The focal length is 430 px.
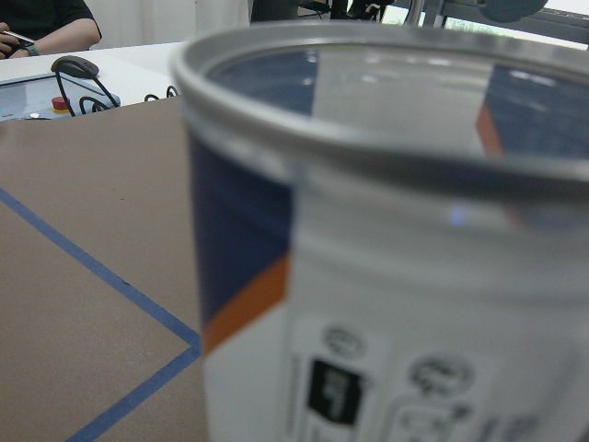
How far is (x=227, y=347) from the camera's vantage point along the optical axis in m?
0.12

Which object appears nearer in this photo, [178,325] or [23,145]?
[178,325]

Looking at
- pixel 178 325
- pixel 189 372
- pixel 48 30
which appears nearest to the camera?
pixel 189 372

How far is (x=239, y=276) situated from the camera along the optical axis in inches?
4.59

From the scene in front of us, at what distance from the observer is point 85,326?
0.28 meters

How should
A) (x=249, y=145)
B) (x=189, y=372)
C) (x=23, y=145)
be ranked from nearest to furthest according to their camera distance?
(x=249, y=145)
(x=189, y=372)
(x=23, y=145)

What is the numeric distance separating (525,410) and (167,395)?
197 mm

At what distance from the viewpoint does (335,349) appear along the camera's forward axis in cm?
10.1

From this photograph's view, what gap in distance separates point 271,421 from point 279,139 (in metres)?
0.08

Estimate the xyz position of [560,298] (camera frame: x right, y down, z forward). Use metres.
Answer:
(0.064, 0.018, 0.102)

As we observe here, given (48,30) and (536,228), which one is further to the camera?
(48,30)

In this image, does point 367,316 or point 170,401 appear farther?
point 170,401

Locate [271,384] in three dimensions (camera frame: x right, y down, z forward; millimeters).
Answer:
(-6, 43, 112)

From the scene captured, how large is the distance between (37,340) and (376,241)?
0.825ft

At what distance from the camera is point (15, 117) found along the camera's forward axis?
720 mm

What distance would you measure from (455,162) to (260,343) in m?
0.07

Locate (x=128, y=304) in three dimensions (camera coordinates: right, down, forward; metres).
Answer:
(-0.116, 0.057, 0.299)

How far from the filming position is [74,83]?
89.9cm

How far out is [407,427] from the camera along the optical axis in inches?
3.99

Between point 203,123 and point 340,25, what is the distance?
0.18 metres

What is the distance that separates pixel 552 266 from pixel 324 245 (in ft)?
0.18

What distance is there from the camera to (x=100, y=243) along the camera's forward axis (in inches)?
13.82

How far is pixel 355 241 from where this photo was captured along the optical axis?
0.10 metres
